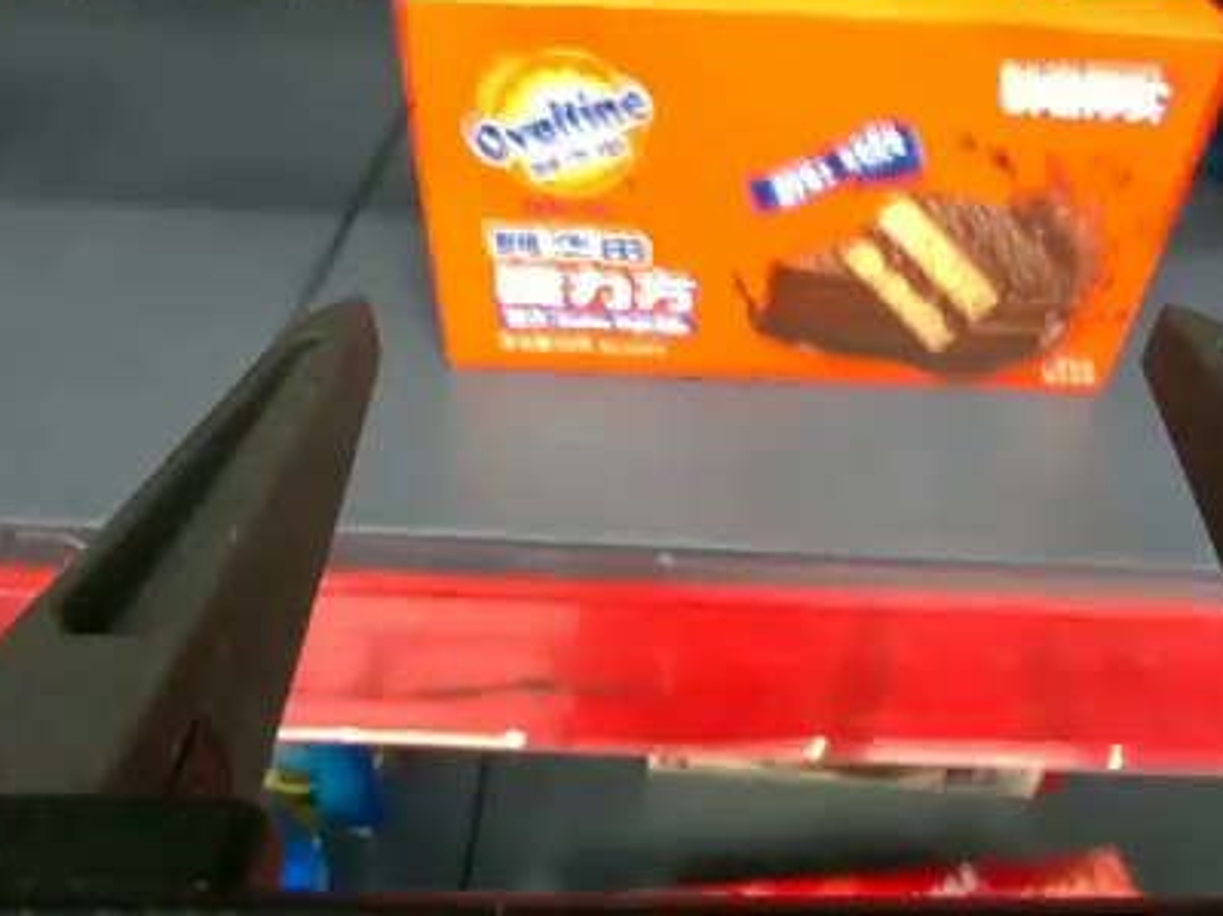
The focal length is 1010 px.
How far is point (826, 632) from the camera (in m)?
0.23
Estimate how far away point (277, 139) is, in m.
0.37
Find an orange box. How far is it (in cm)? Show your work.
Position in the image: (807, 163)
Edges: (415, 147), (1187, 176)
Span in pixels = √((1187 − 415)² + (176 − 147)²) = 773 px
Actual span ≈ 18.5 cm
Distance = focal length × actual span ÷ span in pixels = 1010 × 18.5 ÷ 773 = 24.2 cm
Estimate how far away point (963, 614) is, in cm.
22.9
